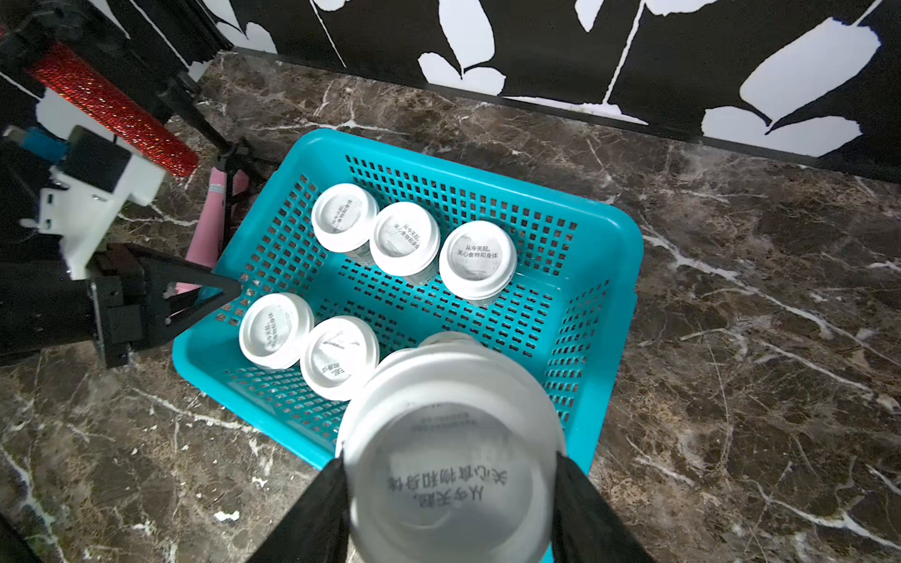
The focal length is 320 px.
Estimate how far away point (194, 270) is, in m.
0.269
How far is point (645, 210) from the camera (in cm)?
36.4
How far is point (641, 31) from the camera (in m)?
0.329
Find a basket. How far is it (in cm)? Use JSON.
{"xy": [558, 319], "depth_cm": 33.4}
